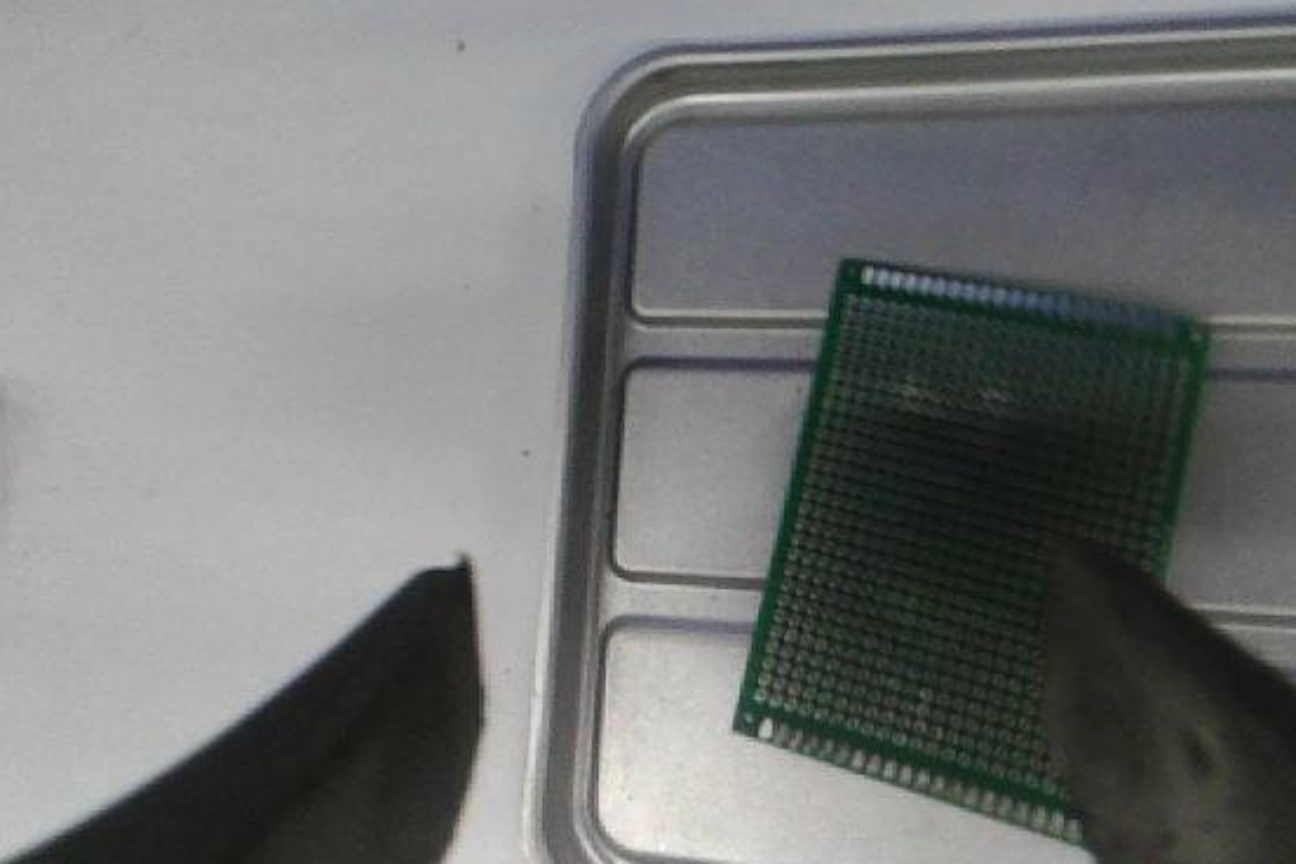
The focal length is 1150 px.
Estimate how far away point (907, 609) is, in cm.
18.9
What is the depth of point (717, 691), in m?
0.195
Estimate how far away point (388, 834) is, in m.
0.091
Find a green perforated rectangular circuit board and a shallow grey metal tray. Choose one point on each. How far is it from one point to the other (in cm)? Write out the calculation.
Green perforated rectangular circuit board: at (982, 529), depth ≈ 18.9 cm
Shallow grey metal tray: at (611, 494), depth ≈ 20.5 cm
Offset in the image plane ≈ 6.3 cm
Depth offset = 20.5 - 18.9 = 1.6 cm
Straight-line distance = √(offset in the image plane² + depth offset²) = √(6.3² + 1.6²) = 6.5 cm
